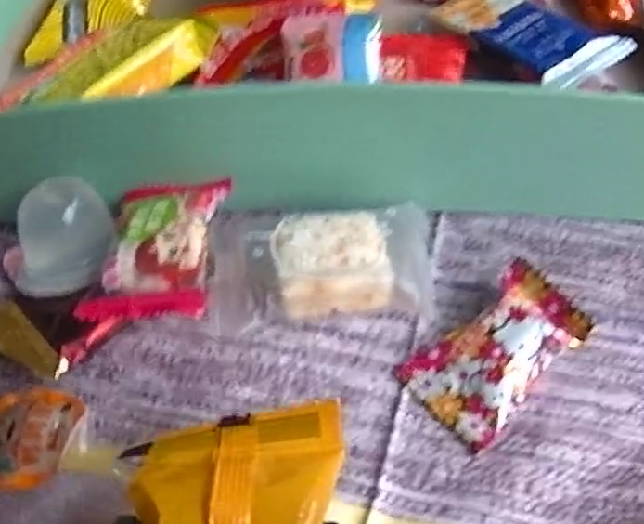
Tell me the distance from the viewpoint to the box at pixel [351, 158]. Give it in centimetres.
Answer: 24 cm
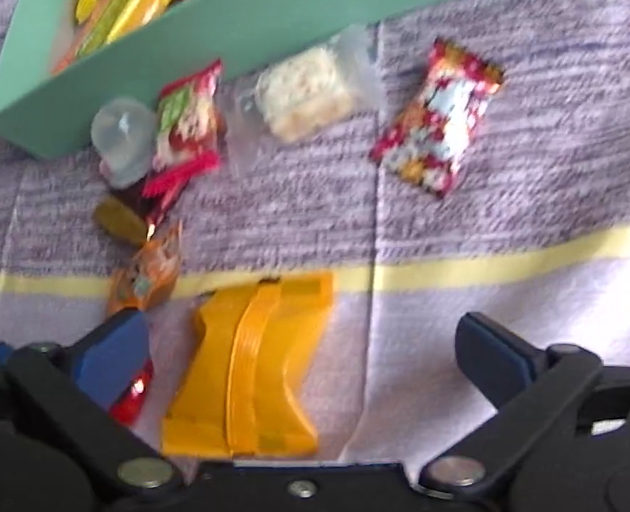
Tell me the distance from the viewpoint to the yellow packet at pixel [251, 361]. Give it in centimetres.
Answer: 18 cm
